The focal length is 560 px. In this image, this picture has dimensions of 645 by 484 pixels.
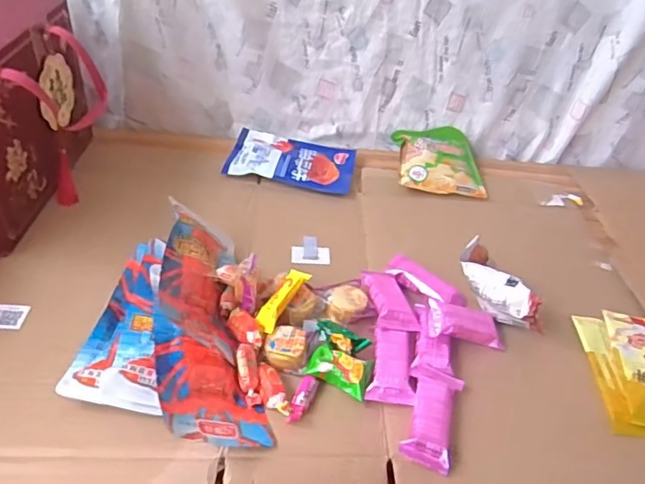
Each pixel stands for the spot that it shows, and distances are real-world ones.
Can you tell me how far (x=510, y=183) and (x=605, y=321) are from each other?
11.69 inches

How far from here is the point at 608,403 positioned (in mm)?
532

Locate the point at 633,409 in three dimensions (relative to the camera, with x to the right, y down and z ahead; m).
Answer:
(0.296, 0.160, 0.517)

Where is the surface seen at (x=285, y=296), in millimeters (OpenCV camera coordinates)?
(-37, 55, 564)

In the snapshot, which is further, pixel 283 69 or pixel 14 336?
pixel 283 69

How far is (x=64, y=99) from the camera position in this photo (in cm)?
71.0

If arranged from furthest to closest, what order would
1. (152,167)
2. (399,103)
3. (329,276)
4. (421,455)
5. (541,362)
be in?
(399,103) > (152,167) > (329,276) > (541,362) > (421,455)

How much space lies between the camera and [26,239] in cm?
65.8

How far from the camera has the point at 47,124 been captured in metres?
0.67

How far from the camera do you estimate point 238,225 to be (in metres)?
0.70

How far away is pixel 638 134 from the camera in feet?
2.95

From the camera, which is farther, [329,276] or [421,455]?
[329,276]

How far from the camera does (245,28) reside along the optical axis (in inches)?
30.50

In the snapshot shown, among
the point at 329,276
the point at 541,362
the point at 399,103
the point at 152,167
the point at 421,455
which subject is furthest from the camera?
the point at 399,103

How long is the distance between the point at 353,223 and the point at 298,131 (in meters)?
0.23

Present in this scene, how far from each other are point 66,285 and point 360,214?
0.36 m

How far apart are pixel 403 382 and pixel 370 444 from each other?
0.06 metres

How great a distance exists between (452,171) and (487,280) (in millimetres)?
265

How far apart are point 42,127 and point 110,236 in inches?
5.80

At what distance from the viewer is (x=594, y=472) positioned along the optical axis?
1.632ft

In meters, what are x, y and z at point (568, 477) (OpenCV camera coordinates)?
(0.224, 0.215, 0.497)

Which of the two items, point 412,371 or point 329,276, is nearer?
point 412,371

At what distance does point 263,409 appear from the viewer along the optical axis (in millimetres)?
504
